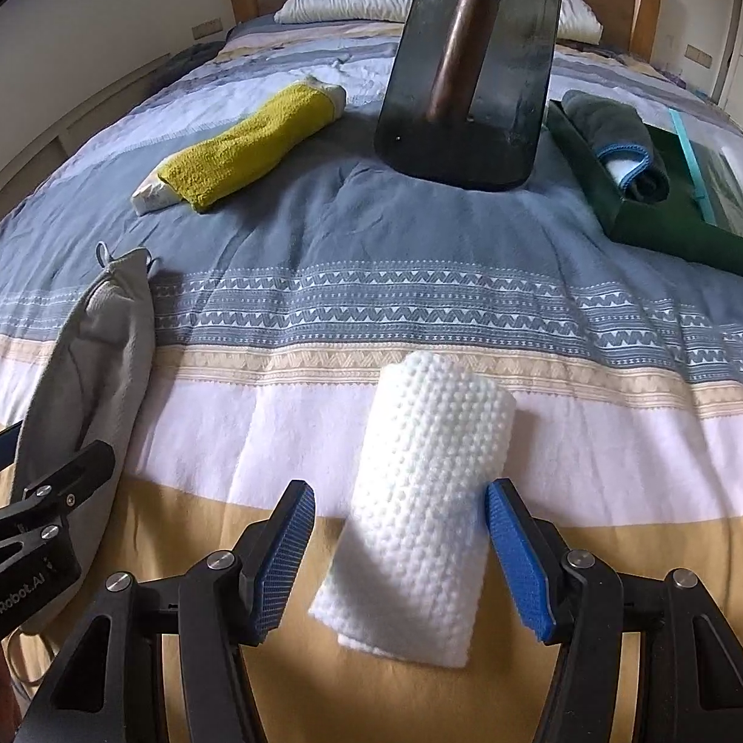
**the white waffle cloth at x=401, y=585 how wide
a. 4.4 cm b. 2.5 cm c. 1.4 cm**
a

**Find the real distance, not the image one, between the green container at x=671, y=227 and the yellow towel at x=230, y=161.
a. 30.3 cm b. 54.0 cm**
a

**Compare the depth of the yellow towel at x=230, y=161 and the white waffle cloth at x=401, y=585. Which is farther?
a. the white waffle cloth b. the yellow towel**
b

